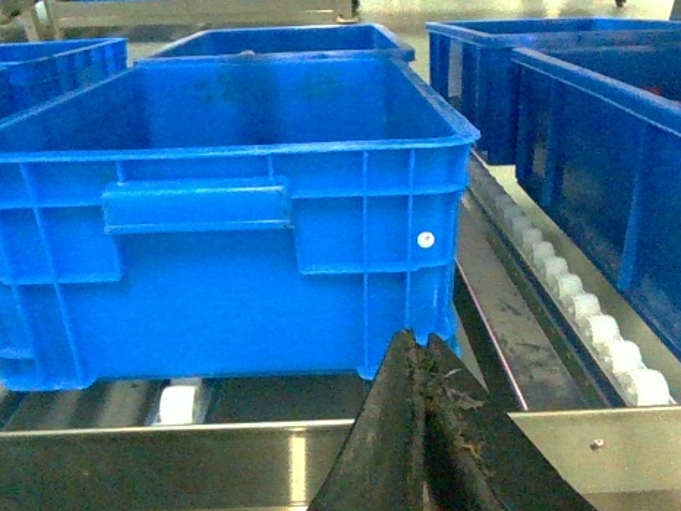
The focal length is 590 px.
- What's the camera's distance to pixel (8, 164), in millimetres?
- 321mm
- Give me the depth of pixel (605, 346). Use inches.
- 17.4in
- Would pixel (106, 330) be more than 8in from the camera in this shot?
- yep
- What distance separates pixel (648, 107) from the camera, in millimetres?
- 404mm
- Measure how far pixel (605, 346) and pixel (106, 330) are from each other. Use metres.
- 0.354m
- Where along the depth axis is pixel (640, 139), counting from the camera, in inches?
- 16.9in
